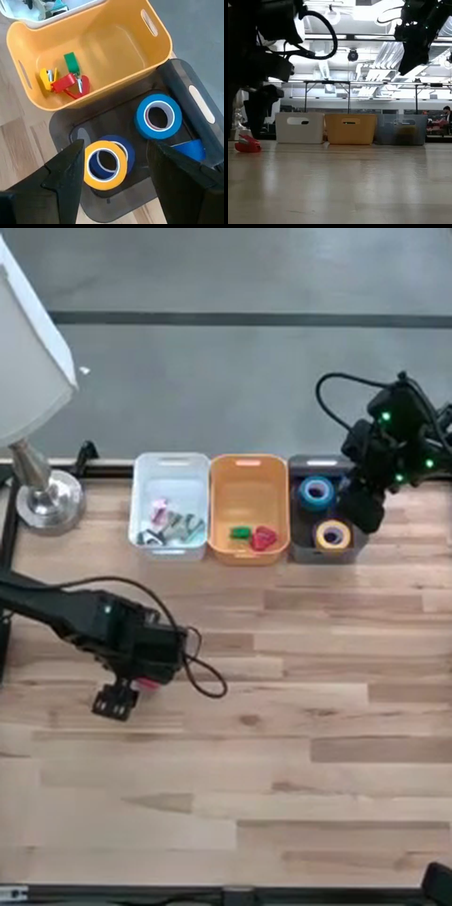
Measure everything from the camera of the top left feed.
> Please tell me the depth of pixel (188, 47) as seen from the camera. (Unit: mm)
Pixel (188, 47) sits about 1372 millimetres away.
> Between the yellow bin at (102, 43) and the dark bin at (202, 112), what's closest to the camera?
The dark bin is closer to the camera.
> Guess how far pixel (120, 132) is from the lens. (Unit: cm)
Somewhere near 31.9 centimetres.
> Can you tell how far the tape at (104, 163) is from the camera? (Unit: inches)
The depth is 11.2 inches.
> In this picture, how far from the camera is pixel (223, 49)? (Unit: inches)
Looks like 54.6 inches.
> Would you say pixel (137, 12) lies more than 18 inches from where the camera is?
No
